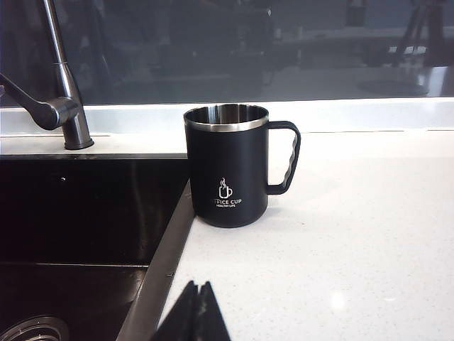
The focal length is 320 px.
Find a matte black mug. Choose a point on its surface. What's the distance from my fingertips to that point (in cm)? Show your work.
Where the fingertips would meet: pixel (200, 295), depth ≈ 9.6 cm
Matte black mug: pixel (228, 134), depth ≈ 28.4 cm
Ahead = object depth − fingertip depth = 28.4 − 9.6 = 18.8 cm
Right of the fingertips ≈ 0.6 cm
Down from the fingertips ≈ -6.8 cm
Total distance = √(ahead² + right² + down²) = √(18.8² + 0.6² + (-6.8)²) = 20.0 cm
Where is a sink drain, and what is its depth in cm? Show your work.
Pixel: (45, 328)
Edge pixels: (10, 328), (67, 328)
Size in pixels = 67 − 10 = 57 px
Physical size ≈ 8.7 cm
Depth = focal length × physical size / size in pixels = 320 × 8.7 / 57 = 48.8 cm
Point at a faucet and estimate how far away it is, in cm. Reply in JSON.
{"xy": [64, 111], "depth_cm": 50.8}
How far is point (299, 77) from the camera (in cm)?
58.1
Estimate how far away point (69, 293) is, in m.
0.523
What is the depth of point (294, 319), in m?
0.225
